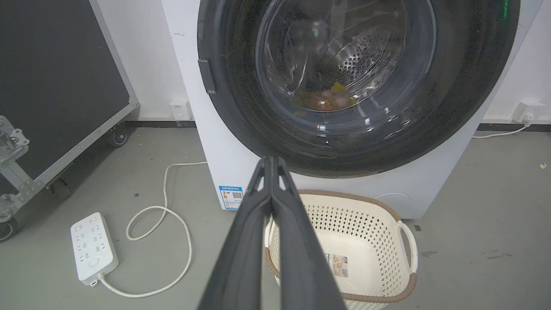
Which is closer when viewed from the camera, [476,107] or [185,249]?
[476,107]

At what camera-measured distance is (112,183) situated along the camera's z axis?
0.872m

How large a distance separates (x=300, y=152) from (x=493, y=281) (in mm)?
599

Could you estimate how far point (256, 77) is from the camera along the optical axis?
417 millimetres

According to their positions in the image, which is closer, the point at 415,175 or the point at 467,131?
the point at 467,131

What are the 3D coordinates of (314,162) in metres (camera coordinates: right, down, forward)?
(0.088, 0.029, 0.473)

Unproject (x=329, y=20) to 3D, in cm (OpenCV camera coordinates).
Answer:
(9.5, -22.6, 36.2)

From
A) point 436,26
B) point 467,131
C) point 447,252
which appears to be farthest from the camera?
point 447,252

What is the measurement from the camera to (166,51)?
3.134ft

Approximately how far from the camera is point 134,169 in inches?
36.98

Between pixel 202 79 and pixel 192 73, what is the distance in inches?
1.80

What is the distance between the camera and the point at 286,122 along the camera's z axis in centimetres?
46.8

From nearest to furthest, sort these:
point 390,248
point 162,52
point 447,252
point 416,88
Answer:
point 416,88 → point 390,248 → point 447,252 → point 162,52

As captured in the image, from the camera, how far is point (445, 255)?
1.837ft

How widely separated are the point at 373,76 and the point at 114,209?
36.82 inches

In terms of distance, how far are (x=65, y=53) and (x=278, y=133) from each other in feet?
2.918

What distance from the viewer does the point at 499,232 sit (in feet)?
1.949

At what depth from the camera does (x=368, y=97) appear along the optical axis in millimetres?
434

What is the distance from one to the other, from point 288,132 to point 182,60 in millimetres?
254

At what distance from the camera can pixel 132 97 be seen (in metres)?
1.094

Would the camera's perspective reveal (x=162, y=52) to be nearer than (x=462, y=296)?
No

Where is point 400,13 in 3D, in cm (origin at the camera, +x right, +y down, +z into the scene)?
(20.4, -22.3, 33.2)

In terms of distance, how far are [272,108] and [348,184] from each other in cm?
28.9
